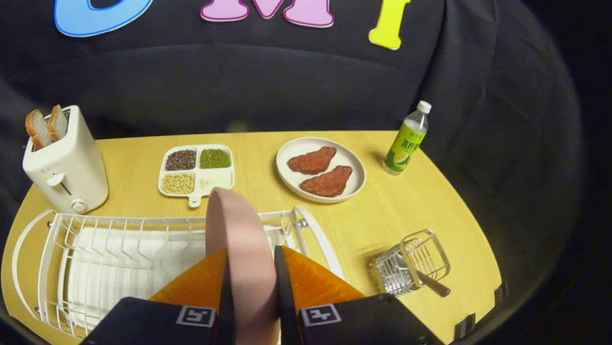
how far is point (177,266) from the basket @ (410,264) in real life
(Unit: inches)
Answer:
13.0
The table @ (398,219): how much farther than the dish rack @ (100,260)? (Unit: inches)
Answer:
9.0
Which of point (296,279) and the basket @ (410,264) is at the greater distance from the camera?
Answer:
basket @ (410,264)
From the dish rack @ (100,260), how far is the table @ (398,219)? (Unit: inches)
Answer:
21.8
